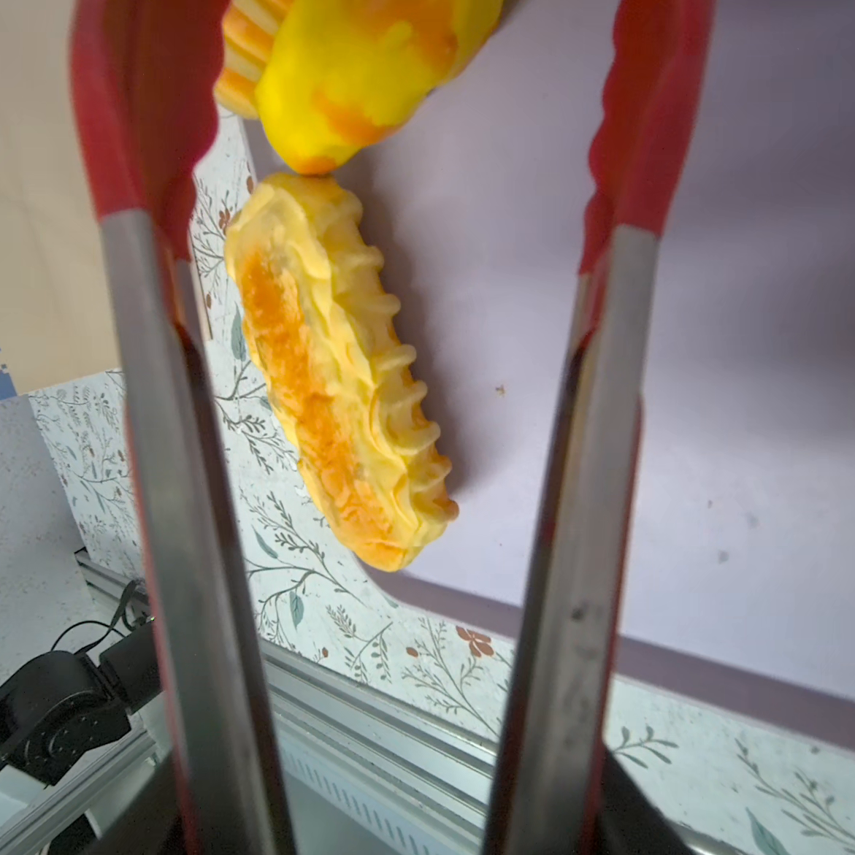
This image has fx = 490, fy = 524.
(1) How far does the hand have to reach forward to get level with the yellow-orange fake bread at column 331, row 358?
Solution: ~3.8 inches
(2) To center the gripper on the yellow-orange fake bread at column 331, row 358, go left or right?
Solution: left
